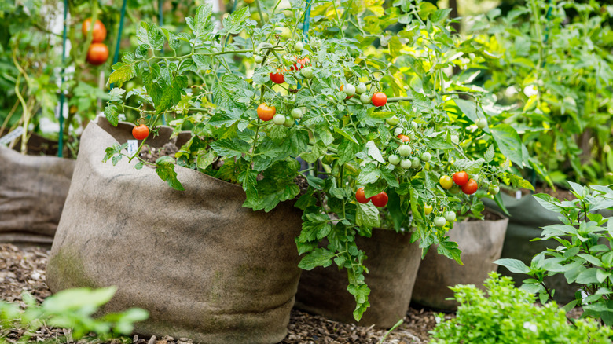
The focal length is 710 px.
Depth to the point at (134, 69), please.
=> Around 1.17 metres.
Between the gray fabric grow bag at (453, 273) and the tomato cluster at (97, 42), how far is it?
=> Around 1.14 metres.
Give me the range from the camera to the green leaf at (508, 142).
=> Around 1.44 metres.
